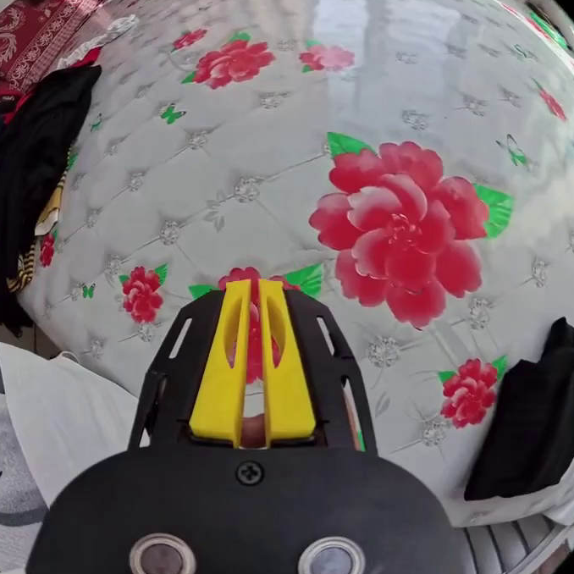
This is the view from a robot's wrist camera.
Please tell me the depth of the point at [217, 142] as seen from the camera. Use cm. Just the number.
38
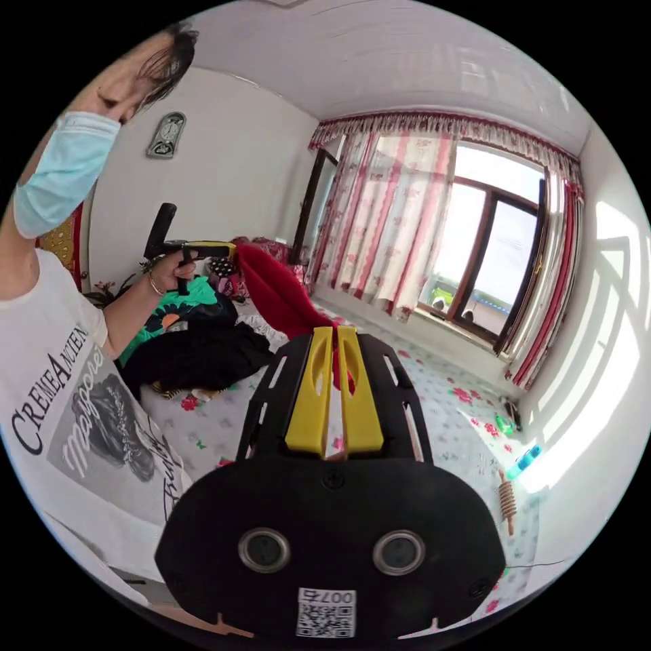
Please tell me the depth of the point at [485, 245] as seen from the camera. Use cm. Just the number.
184
